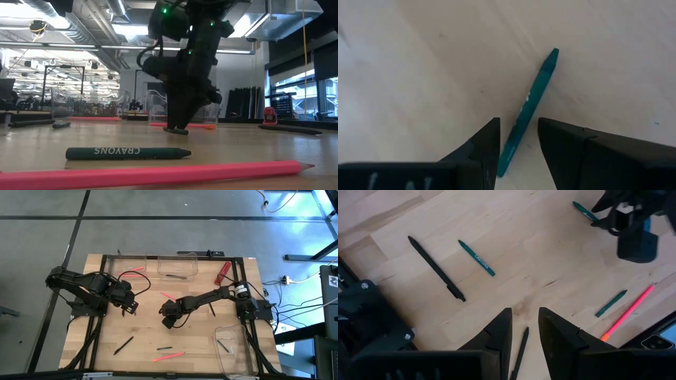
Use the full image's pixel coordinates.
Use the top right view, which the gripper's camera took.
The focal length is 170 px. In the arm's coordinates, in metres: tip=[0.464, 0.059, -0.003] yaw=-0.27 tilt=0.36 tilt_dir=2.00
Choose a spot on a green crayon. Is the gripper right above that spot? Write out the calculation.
Green crayon: pixel (529, 107)
Going straight down, the gripper lands at: (524, 120)
Offset right in the picture ≈ 0.004 m
Offset up in the picture ≈ 0.009 m
Picture right, in the arm's axes = (cos(yaw), sin(yaw)) = (cos(-0.27), sin(-0.27)) = (0.964, -0.267)
Picture up, in the arm's axes = (-sin(yaw), cos(yaw)) = (0.267, 0.964)
Move = offset right × picture right + offset up × picture up = 0.004 × (0.964, -0.267) + 0.009 × (0.267, 0.964) = (0.006, 0.008) m
New position = tip + move = (0.464, 0.059) + (0.006, 0.008) = (0.470, 0.067) m
Distance to move = √(0.006² + 0.008²) = 0.010 m
Lined up (within 0.02 m)? 0.010 < 0.02, so yes
